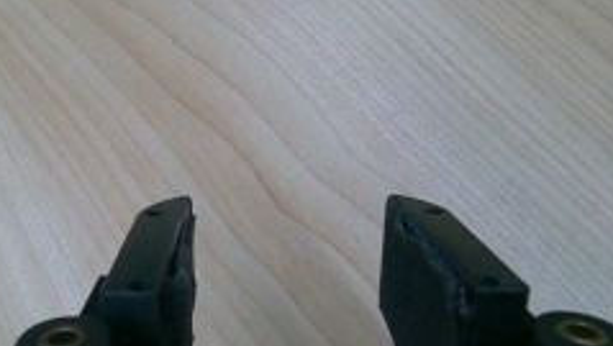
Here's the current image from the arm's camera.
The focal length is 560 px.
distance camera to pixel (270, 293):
0.16 meters
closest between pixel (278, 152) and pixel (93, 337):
pixel (93, 337)
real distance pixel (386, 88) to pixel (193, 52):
0.06 meters
